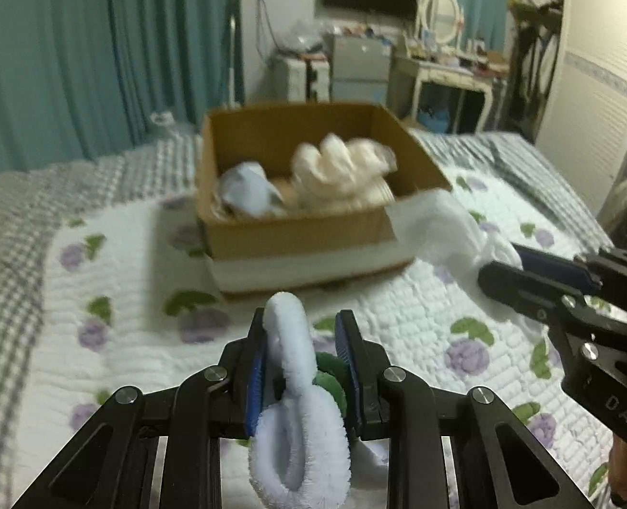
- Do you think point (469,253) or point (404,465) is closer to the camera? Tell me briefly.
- Point (404,465), it seems.
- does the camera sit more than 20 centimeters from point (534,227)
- Yes
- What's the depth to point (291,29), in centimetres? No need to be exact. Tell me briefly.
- I'd say 155 centimeters.
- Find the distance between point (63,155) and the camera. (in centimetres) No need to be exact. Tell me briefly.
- Looks like 97 centimeters.
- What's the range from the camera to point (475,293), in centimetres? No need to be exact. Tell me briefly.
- Maybe 13 centimeters.
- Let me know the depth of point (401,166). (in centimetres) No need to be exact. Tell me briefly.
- It's roughly 32 centimeters from the lens.
